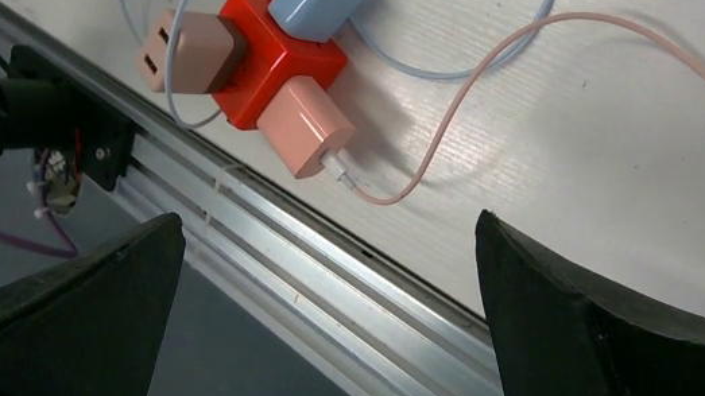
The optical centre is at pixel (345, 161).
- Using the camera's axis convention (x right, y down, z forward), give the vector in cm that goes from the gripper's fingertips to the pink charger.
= (-1.6, -3.7, 13.8)
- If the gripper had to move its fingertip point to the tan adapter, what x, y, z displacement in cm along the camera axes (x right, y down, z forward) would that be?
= (-7.3, -7.3, 11.7)
